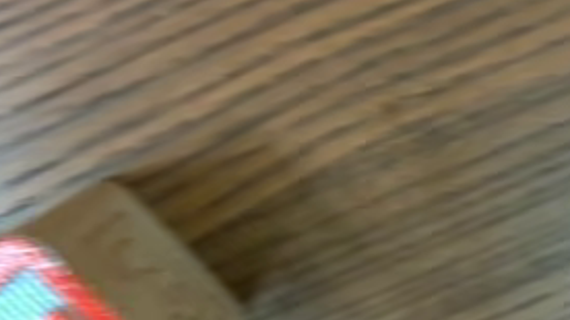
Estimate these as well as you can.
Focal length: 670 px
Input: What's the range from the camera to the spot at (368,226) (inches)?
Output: About 4.2 inches.
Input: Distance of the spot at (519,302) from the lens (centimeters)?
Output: About 10.6 centimeters.
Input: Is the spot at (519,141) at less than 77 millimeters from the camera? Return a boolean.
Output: False
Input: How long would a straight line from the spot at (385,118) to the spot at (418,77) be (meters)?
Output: About 0.008 meters.
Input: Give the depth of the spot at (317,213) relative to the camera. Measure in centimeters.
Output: About 10.6 centimeters.
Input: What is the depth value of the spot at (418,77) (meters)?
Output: About 0.101 meters.
